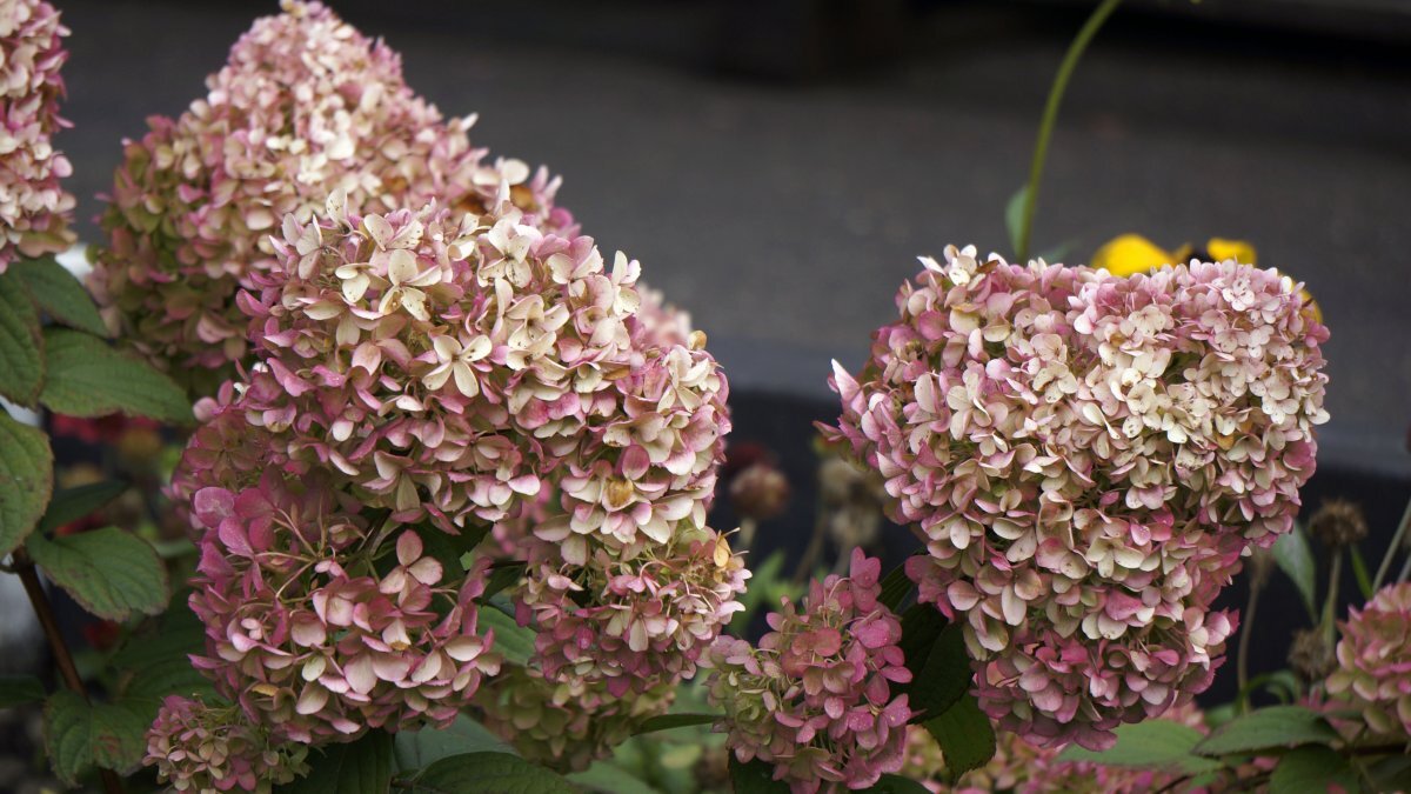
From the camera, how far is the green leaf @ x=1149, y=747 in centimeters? 81.4
